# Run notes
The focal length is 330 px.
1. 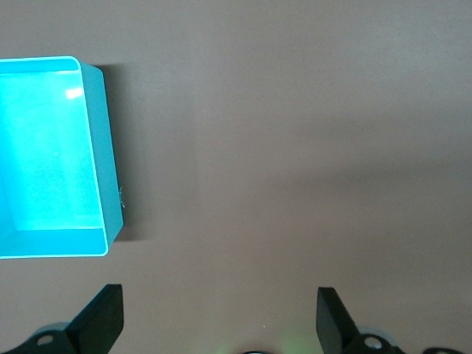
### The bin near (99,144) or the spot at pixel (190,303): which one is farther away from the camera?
spot at pixel (190,303)

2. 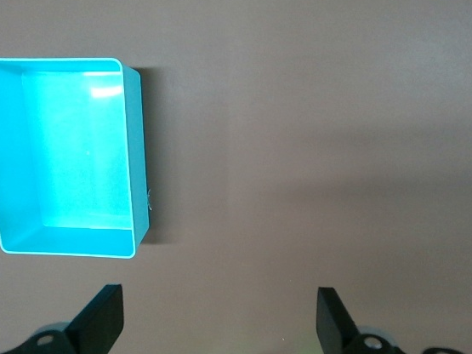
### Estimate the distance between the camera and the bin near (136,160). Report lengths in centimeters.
57

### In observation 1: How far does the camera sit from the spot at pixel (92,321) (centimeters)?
12

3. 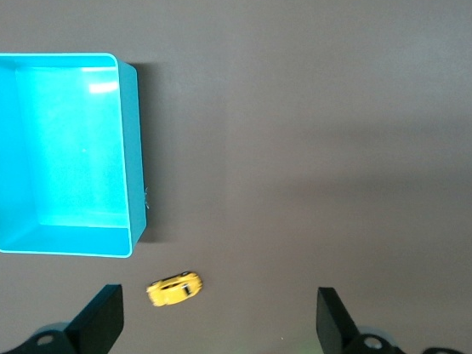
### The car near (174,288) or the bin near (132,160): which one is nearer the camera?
bin

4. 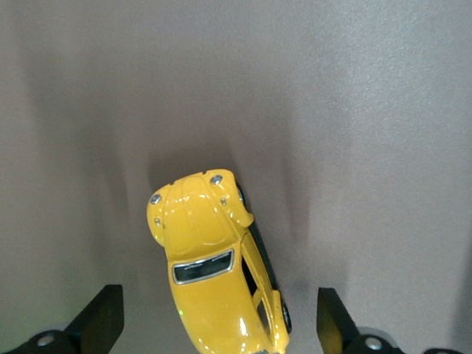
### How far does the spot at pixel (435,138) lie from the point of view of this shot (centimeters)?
15

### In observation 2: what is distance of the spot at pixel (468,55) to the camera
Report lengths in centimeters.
54

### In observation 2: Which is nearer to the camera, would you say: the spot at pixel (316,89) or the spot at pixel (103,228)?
spot at pixel (316,89)

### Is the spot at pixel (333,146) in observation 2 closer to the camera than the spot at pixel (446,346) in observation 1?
yes

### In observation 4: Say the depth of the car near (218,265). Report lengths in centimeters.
15

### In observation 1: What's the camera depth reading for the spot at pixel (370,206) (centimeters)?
63

